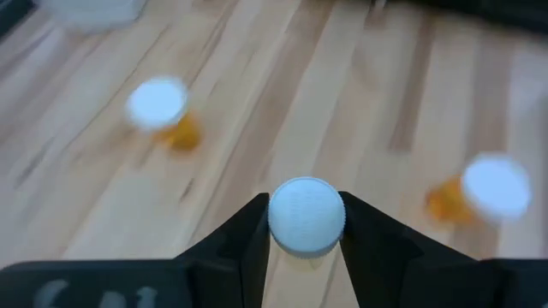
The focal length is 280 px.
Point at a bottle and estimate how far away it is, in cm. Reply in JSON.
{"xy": [484, 195], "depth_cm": 19.4}
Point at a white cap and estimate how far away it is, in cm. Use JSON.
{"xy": [306, 215], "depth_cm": 9.2}
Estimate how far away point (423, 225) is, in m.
0.251
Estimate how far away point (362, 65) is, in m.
0.322
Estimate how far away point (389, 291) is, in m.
0.065
